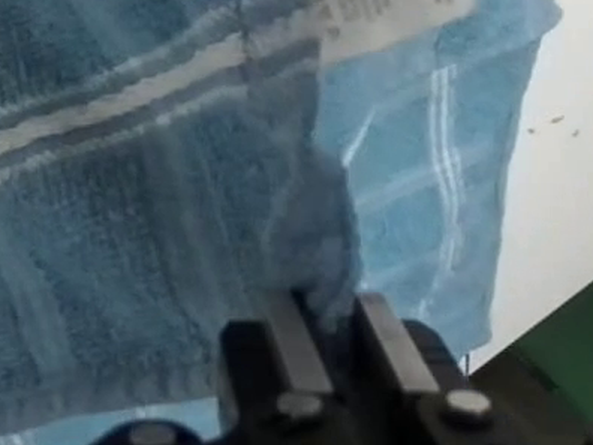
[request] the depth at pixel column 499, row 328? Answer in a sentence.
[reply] The photo places pixel column 499, row 328 at a depth of 68.0cm.
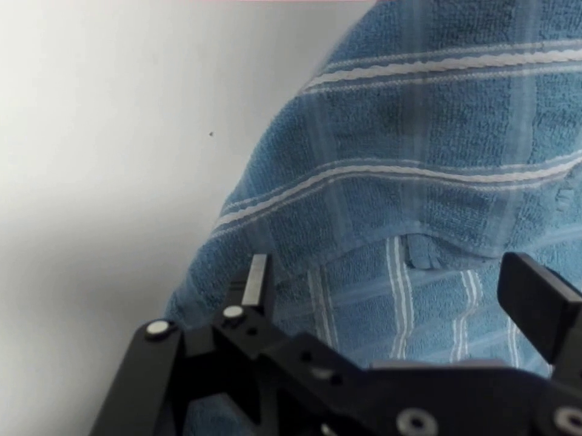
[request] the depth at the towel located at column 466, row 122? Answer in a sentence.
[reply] The photo places the towel located at column 466, row 122 at a depth of 21.2cm.
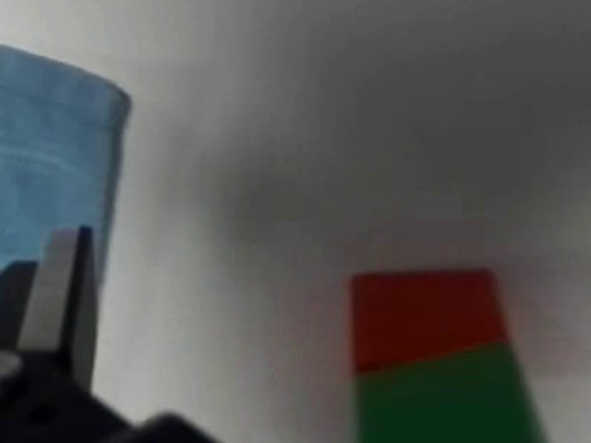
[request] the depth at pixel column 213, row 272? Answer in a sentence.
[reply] The photo places pixel column 213, row 272 at a depth of 37.1cm.
